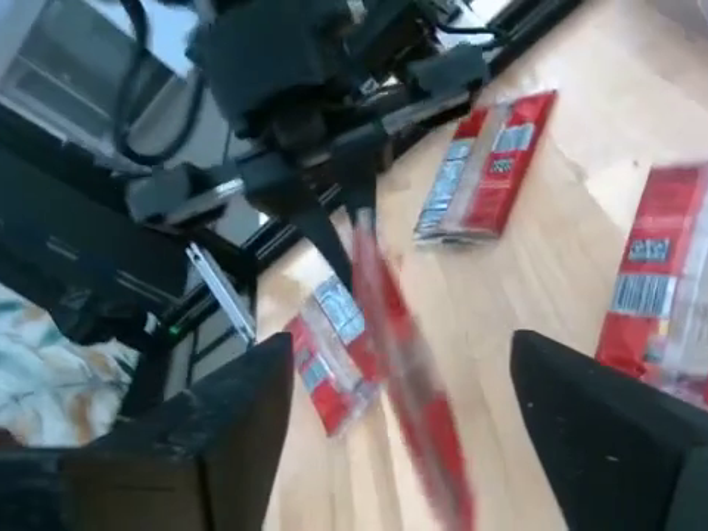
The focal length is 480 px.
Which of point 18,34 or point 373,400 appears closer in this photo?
point 373,400

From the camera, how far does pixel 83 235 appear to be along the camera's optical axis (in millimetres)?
2751

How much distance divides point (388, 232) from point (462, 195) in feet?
0.336

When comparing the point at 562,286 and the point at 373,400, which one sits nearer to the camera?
the point at 562,286

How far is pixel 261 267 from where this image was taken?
696 millimetres

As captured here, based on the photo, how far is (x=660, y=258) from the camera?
11.70 inches

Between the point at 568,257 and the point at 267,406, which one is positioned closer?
the point at 267,406

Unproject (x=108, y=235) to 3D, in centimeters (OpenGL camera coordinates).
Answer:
(-149.0, 18.3, -288.2)

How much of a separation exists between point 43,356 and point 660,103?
8.165ft

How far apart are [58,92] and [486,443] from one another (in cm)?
579.8

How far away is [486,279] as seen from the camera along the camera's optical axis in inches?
15.93

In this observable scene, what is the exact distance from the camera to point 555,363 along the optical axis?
0.086 meters

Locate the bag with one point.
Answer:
(406,368)

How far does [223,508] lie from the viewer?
0.065m

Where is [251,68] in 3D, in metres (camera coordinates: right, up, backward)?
(-0.041, 0.078, -0.190)

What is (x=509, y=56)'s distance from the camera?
518 mm

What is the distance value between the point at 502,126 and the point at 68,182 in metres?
0.484

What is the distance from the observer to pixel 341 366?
45.8cm
